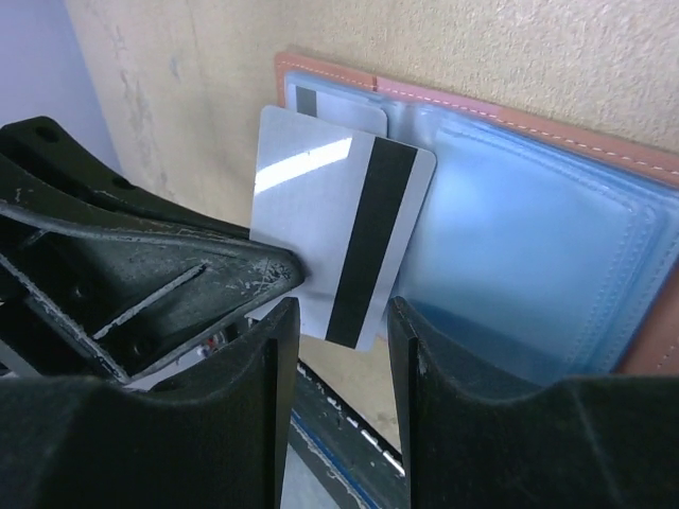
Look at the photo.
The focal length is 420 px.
- the point at (264, 137) depth from viewpoint (centimeters): 13
- closer to viewer the point at (308, 288) vs the point at (207, 176): point at (308, 288)
- d(the point at (175, 209), the point at (264, 137)) (centimeters): 5
